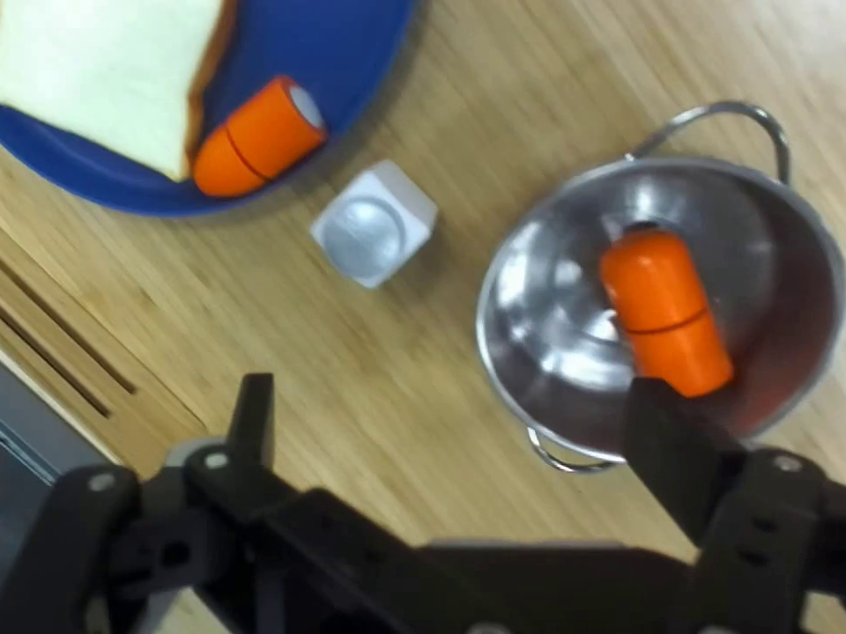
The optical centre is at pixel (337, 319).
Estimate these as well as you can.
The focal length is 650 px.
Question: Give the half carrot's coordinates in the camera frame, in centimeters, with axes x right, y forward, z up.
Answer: (12.8, 25.0, 0.5)

